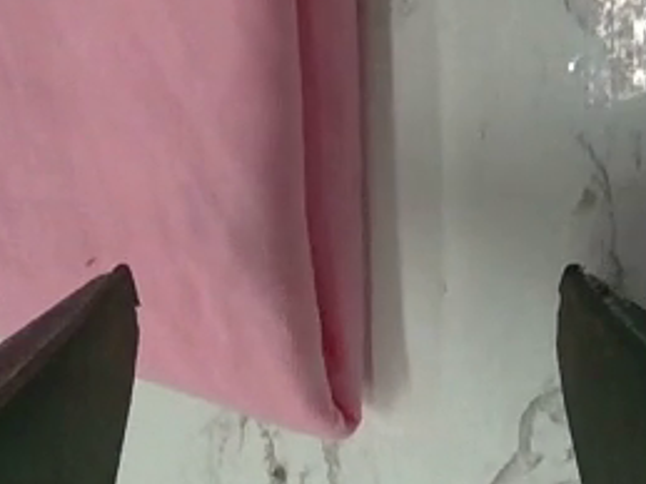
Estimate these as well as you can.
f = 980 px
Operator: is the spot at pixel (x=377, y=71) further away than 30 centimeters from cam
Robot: no
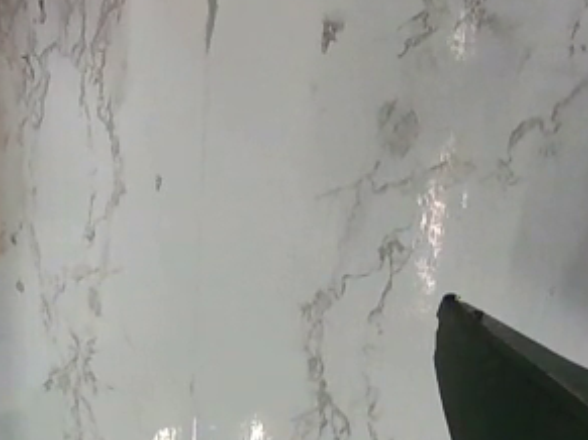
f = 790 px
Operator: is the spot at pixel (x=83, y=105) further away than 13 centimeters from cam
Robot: yes
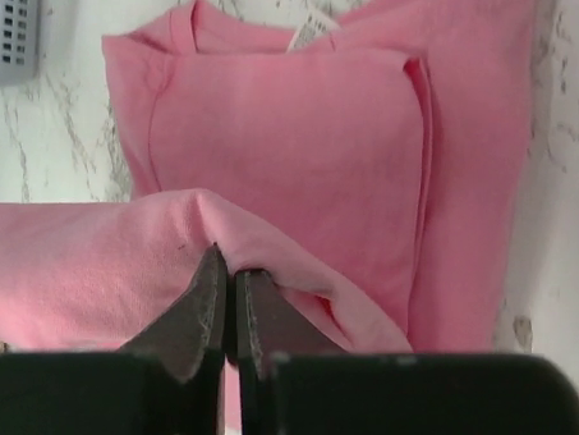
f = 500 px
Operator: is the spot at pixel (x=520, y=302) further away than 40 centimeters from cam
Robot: no
